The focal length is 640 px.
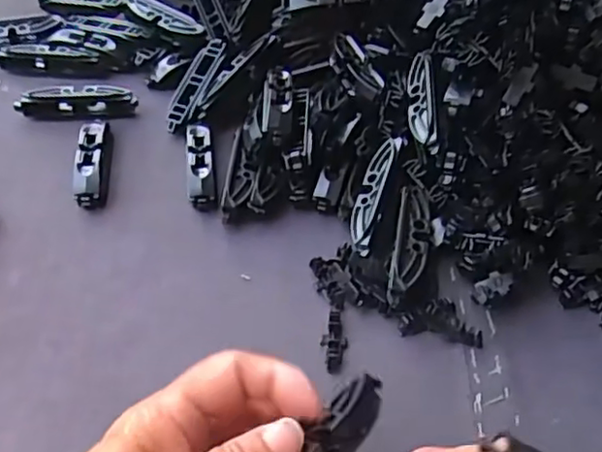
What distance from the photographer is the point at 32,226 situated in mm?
394

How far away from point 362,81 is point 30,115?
23.5 centimetres

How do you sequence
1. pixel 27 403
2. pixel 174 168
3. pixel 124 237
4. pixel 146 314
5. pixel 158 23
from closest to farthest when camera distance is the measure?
pixel 27 403 → pixel 146 314 → pixel 124 237 → pixel 174 168 → pixel 158 23

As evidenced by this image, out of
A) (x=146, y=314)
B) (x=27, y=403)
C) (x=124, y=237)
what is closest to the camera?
(x=27, y=403)

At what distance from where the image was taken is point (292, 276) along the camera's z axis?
376mm

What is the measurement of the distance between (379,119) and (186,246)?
14.7 cm

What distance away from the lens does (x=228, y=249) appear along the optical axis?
1.273 feet

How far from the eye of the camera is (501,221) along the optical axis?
35.6cm

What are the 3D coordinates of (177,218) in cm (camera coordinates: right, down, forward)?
(-7.8, -0.5, 40.4)

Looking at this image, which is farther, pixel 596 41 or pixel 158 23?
pixel 158 23

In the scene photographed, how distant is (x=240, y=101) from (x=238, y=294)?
15.6 cm

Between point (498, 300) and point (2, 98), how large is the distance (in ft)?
1.222

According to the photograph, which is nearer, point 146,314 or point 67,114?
point 146,314

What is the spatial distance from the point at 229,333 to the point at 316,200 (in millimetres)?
106

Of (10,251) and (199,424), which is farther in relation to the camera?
(10,251)

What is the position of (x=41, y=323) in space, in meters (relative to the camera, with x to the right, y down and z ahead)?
(-0.142, 0.053, 0.348)

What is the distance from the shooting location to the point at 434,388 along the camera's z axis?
33.0cm

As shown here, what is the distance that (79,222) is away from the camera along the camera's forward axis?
0.398 metres

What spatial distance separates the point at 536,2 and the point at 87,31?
0.333m

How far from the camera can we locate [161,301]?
0.361 meters

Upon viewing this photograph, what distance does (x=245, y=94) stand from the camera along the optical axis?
1.502ft

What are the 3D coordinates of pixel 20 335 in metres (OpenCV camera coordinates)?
(-0.151, 0.059, 0.343)

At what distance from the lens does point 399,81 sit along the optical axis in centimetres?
41.1
